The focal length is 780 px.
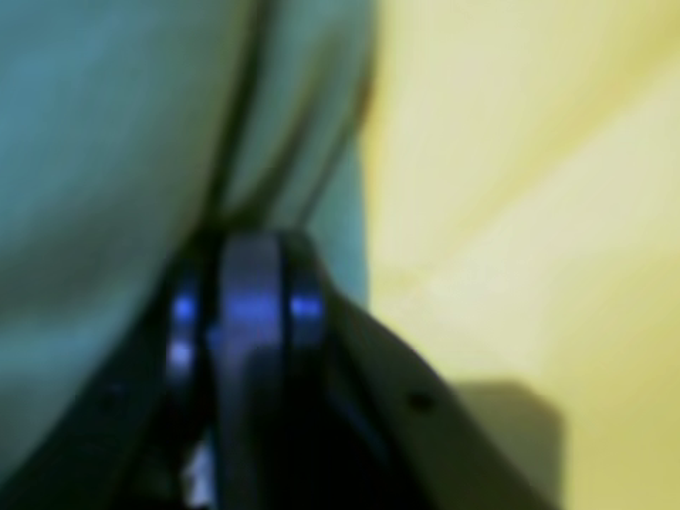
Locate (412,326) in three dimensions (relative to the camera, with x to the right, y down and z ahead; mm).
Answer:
(11, 11, 122)

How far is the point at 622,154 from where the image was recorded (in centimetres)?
12.3

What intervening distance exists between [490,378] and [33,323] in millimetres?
70

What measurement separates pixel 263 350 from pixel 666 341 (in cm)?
6.4

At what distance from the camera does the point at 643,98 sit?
0.123 meters

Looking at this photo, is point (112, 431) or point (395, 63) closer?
point (112, 431)

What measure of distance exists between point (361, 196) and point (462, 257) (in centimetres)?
1.8

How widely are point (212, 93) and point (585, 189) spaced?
0.189 feet

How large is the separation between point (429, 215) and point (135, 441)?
0.207 ft

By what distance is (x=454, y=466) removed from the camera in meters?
0.074

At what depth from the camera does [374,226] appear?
12.3cm

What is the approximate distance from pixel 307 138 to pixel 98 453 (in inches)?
2.40

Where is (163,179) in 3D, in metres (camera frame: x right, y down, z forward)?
(-0.026, -0.011, 0.112)

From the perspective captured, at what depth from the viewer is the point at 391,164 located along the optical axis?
12.4 centimetres

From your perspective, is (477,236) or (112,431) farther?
(477,236)

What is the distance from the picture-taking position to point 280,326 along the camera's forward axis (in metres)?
0.094

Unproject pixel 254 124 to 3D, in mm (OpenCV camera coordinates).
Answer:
(-13, -19, 116)

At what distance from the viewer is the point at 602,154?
12.3 centimetres

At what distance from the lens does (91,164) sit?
0.363 feet

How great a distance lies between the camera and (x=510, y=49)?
0.406 feet
